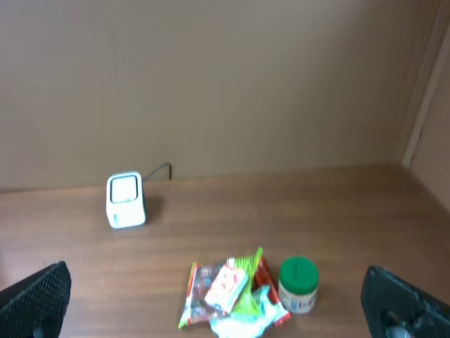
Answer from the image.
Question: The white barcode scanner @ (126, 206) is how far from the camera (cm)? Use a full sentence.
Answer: The distance between the lens and the white barcode scanner @ (126, 206) is 74.7 centimetres.

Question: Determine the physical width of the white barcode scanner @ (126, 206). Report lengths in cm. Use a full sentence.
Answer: Width-wise, the white barcode scanner @ (126, 206) comes in at 9.4 centimetres.

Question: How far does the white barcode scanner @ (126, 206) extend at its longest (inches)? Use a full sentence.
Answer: From one end to the other, the white barcode scanner @ (126, 206) is roughly 5.5 inches.

